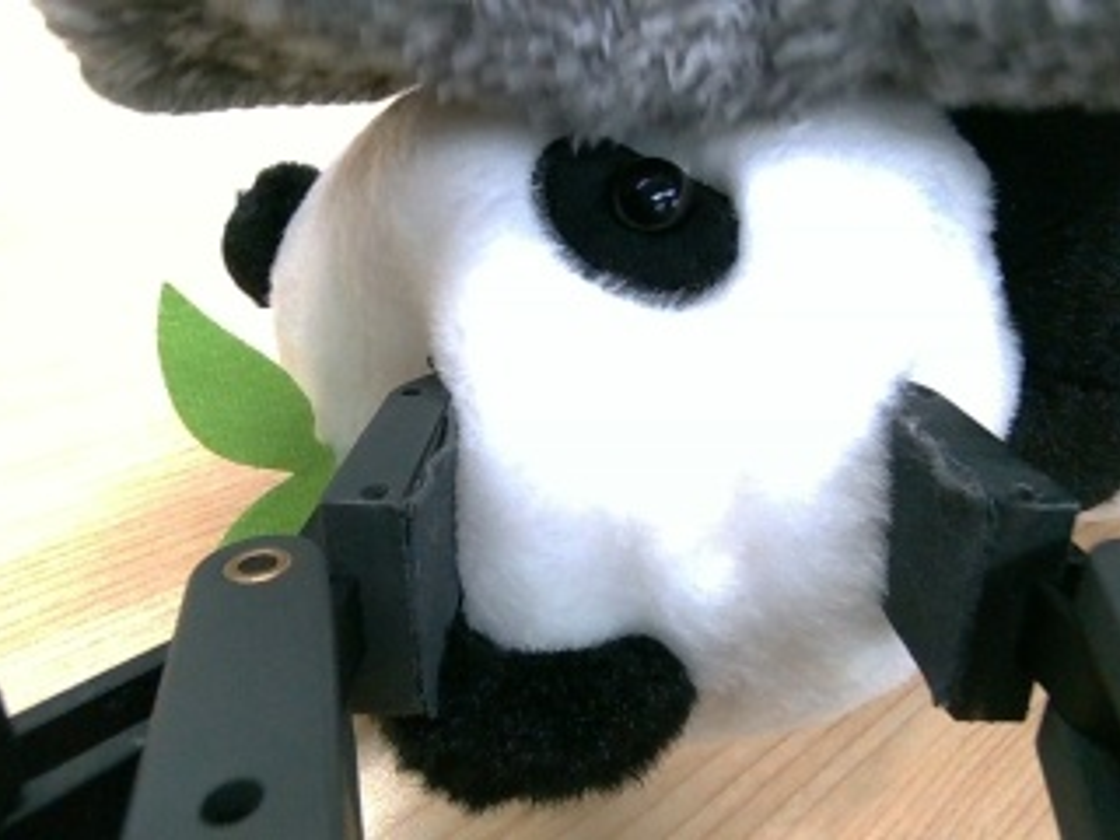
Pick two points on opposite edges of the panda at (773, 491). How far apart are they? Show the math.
Actual size: about 6.6 cm
Edges: (773, 124), (773, 726)
Apparent size = 726 - 124 = 602 px
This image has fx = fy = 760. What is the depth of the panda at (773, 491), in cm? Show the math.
Distance from the camera = focal length * actual size / apparent size = 760 * 6.6 / 602 = 8.3 cm
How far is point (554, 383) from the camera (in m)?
0.077
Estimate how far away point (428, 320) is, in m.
0.082
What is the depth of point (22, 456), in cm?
15.8
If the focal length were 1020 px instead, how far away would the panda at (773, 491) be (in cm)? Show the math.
Distance from the camera = focal length * actual size / apparent size = 1020 * 6.6 / 602 = 11.2 cm
